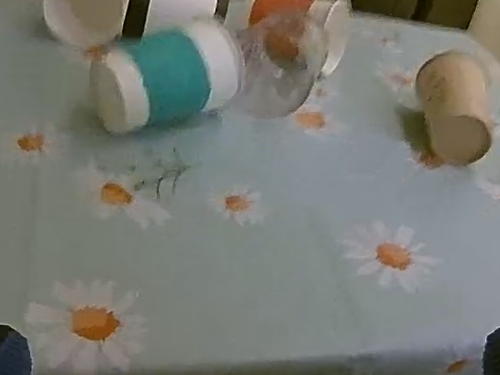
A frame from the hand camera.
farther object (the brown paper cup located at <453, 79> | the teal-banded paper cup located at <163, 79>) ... brown paper cup
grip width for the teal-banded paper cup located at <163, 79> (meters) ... 0.06
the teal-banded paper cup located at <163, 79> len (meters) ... 0.11
